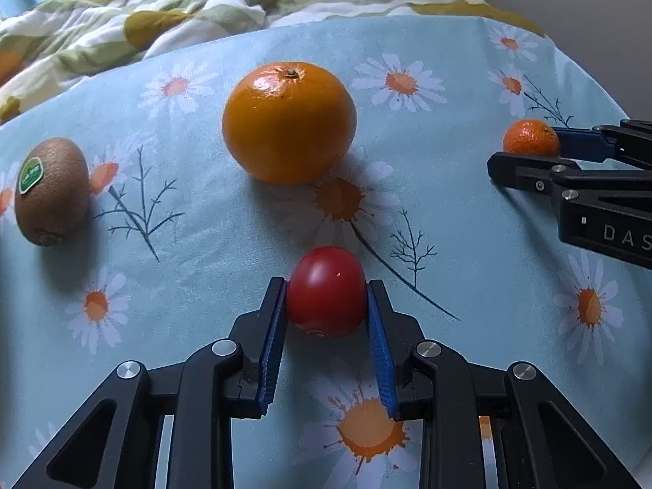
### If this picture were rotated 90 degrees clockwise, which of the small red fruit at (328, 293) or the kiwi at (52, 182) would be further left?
the small red fruit

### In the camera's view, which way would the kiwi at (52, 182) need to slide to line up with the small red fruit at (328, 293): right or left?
right

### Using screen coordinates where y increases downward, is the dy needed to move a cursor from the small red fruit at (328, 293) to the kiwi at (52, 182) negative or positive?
negative

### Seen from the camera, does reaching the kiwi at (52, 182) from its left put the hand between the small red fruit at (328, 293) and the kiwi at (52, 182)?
no

